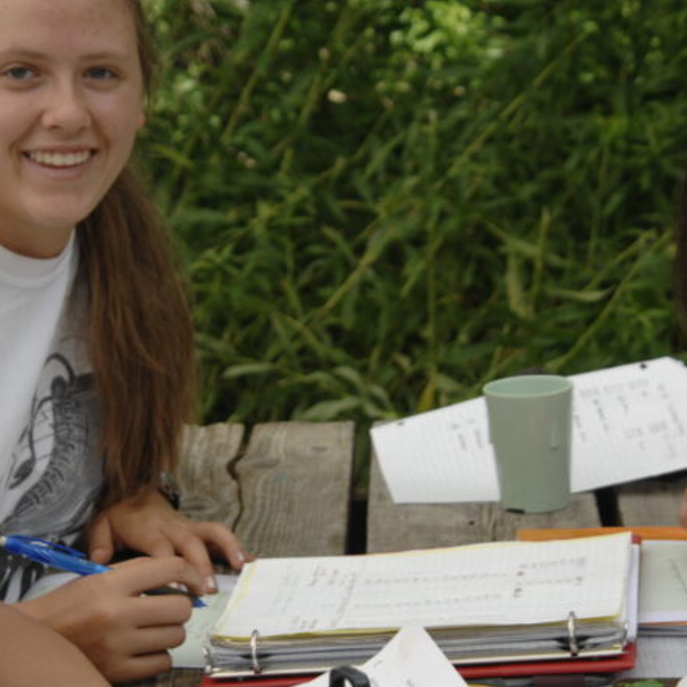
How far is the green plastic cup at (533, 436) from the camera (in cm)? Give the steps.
Endpoints: (528, 374), (528, 514)
Physical span ≈ 17.2 cm
Apparent span = 514 - 374 = 140 px
Focal length ≈ 1820 px
Depth = focal length · physical span / apparent span = 1820 · 17.2 / 140 = 223.6 cm
